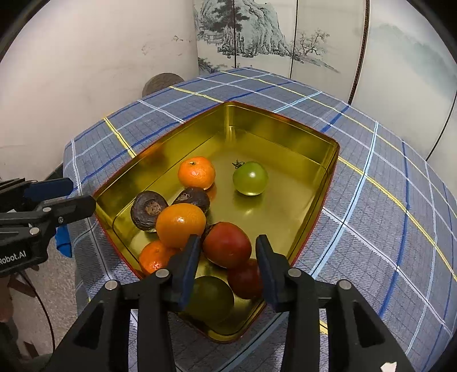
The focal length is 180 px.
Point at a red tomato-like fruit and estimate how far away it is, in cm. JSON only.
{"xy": [227, 247], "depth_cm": 11.3}
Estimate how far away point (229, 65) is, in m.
1.181
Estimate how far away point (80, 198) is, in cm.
10.0
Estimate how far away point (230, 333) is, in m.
0.110
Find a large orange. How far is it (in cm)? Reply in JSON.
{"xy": [178, 221], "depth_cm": 12.3}
